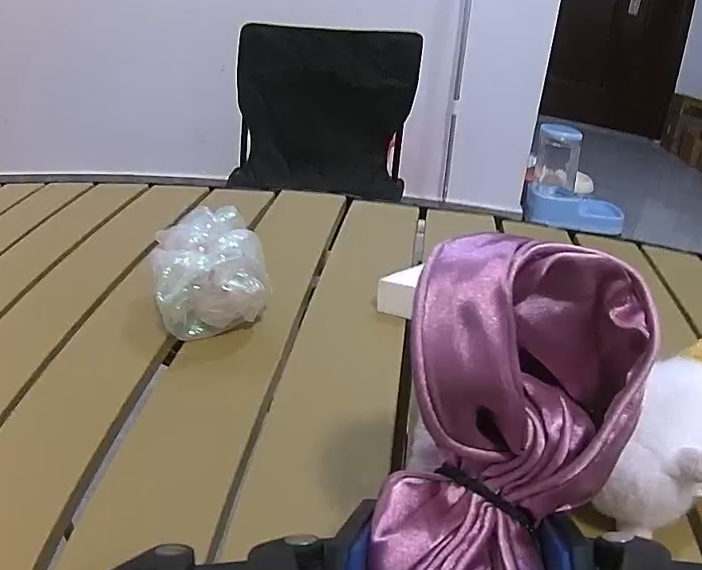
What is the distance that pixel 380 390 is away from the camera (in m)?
0.26

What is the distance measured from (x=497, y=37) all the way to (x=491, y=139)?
29.0 centimetres

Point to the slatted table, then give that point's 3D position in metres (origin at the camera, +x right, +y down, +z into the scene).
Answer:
(25, 393), at (-0.160, 0.045, 0.256)

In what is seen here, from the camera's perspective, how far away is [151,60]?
5.311ft

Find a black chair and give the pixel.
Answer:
(325,105)

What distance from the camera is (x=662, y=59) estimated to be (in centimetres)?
335.5

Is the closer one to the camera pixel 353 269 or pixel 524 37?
pixel 353 269

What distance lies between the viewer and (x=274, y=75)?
1.14 metres

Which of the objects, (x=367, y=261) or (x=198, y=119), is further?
(x=198, y=119)

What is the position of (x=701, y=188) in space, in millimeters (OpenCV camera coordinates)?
(1822, -573, 2749)

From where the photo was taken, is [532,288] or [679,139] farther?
[679,139]

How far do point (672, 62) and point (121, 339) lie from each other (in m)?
4.06

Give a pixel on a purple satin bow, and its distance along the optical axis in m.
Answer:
[511,410], 0.117 m

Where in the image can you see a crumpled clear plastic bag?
[209,281]

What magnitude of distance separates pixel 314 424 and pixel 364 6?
1485 millimetres

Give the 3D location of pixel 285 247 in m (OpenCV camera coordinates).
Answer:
(-0.044, -0.025, 0.398)

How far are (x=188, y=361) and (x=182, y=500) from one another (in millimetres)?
91

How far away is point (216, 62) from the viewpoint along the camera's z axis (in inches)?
63.09

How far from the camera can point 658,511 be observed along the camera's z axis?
0.565 feet

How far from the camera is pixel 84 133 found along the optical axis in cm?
174.5

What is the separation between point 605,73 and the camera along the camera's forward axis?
11.415 feet
